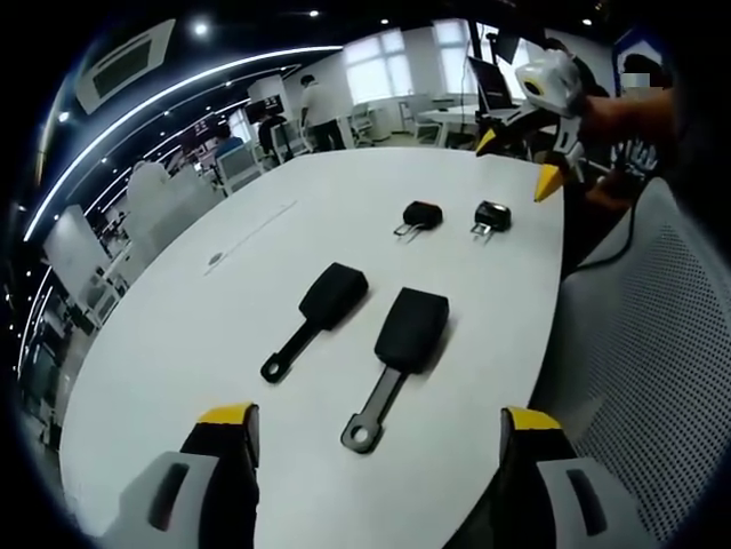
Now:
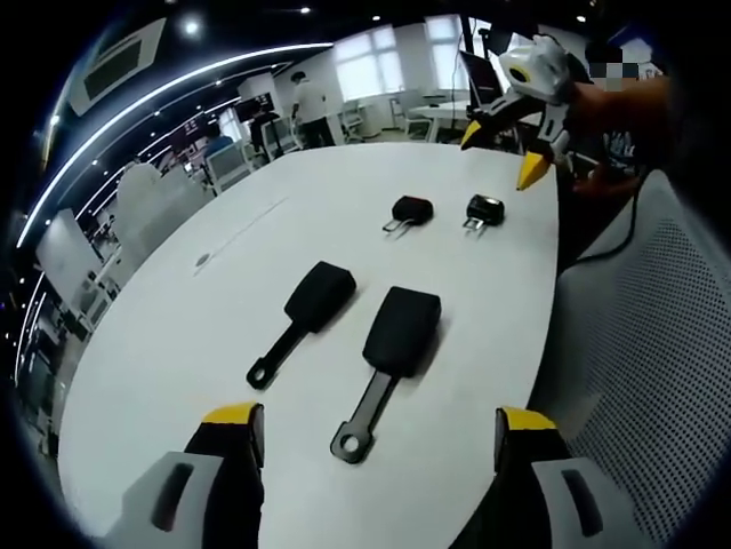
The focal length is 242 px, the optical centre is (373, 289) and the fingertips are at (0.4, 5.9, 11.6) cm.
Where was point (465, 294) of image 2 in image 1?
[473, 297]
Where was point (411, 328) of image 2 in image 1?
[420, 327]
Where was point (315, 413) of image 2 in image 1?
[325, 406]
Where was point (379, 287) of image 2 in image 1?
[390, 288]
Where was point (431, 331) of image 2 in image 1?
[439, 330]
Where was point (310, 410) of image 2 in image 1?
[321, 403]
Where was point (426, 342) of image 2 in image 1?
[434, 341]
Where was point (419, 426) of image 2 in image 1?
[426, 419]
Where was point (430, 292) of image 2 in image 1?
[438, 293]
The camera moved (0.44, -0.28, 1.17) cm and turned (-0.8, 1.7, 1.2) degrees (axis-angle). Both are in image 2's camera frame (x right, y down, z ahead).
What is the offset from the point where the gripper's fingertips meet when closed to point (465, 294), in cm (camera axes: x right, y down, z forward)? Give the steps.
In image 1: (473, 297)
Lens distortion: small
Corrected for the turn = (473, 297) rotated by (0.8, -1.7, -1.2) degrees = (465, 292)
Disparity in y = 292 − 294 = -2 px, too small to triangulate
Depth ≈ 23.2 cm
Right of the camera ≈ 9.3 cm
Down from the camera ≈ 0.5 cm
Offset = (right, down, depth) − fingertips = (9.3, 0.5, 23.2) − (0.4, 5.9, 11.6) = (8.9, -5.4, 11.6) cm
Between the fingers? no
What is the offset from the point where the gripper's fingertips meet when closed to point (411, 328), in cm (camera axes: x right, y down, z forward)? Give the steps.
In image 1: (420, 327)
Lens distortion: small
Corrected for the turn = (420, 327) rotated by (0.8, -1.7, -1.2) degrees = (413, 322)
Disparity in y = 322 − 328 = -6 px, too small to triangulate
Depth ≈ 18.7 cm
Right of the camera = (x − centre x) × depth ÷ focal length = (411 − 373) × 18.7 ÷ 242 = 2.9 cm
Down from the camera = (y − centre y) × depth ÷ focal length = (328 − 289) × 18.7 ÷ 242 = 3.0 cm
Offset = (right, down, depth) − fingertips = (2.9, 3.0, 18.7) − (0.4, 5.9, 11.6) = (2.5, -2.9, 7.1) cm
Between the fingers? no
